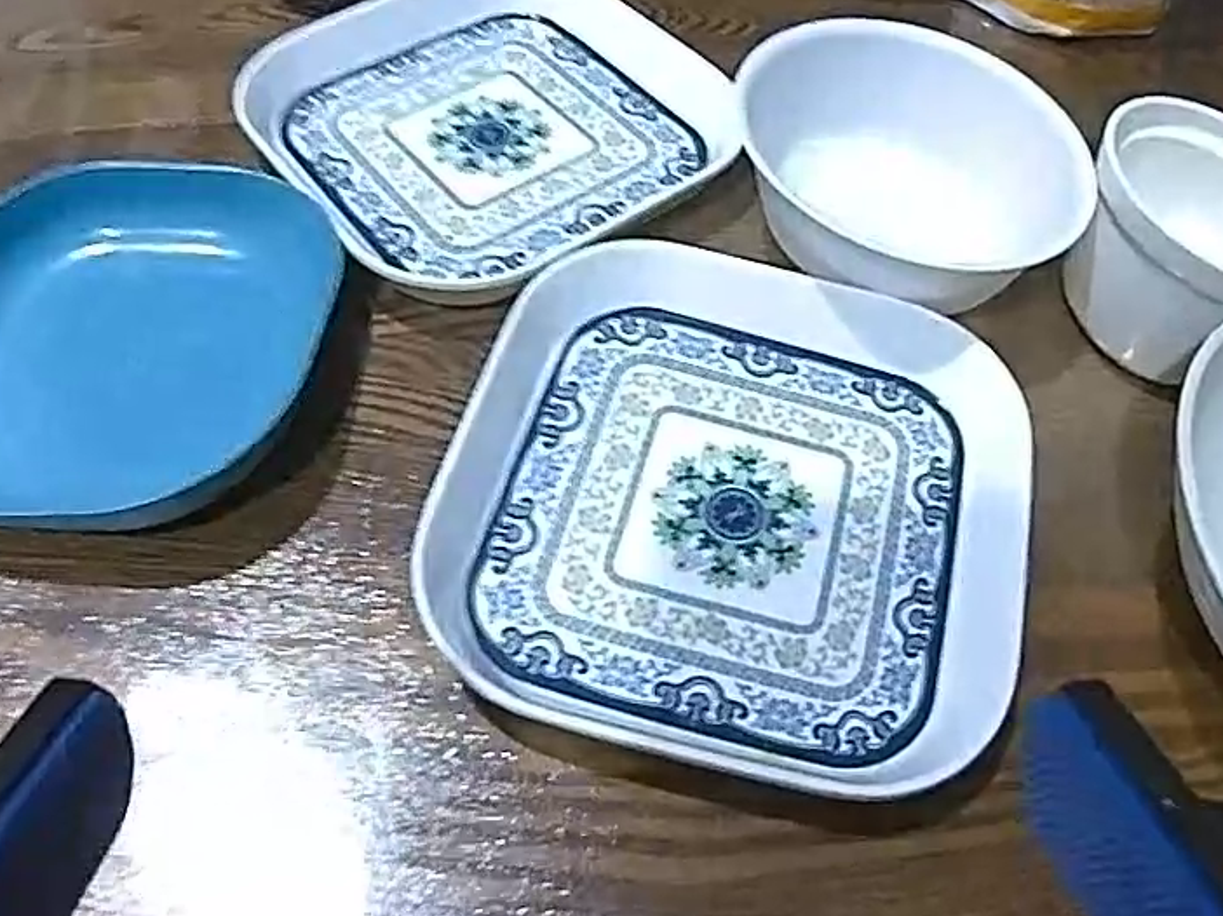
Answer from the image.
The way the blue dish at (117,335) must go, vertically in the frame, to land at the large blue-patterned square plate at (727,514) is down.
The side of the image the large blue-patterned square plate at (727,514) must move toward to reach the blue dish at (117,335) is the left.
